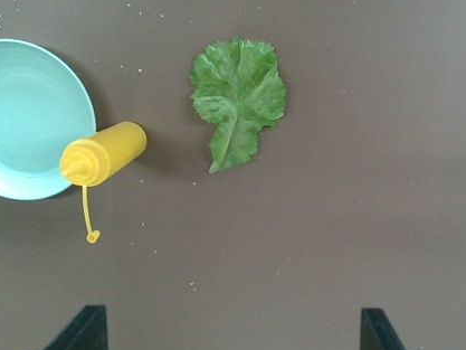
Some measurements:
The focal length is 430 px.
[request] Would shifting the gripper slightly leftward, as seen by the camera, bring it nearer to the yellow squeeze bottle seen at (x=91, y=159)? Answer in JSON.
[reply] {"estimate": "yes"}
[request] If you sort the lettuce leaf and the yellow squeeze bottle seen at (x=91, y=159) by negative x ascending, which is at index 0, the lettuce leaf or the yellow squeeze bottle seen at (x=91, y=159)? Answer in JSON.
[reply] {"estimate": "the lettuce leaf"}
